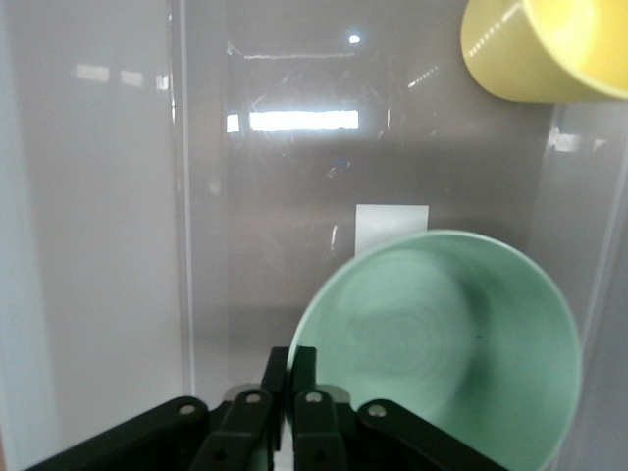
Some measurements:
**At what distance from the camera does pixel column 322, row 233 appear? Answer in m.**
0.193 m

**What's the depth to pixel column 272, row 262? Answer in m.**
0.199 m

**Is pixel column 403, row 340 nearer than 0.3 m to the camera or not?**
Yes

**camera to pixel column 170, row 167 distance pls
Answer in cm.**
19.2 cm

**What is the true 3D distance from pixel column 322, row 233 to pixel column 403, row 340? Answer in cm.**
7.1 cm

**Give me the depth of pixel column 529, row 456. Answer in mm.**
154 mm

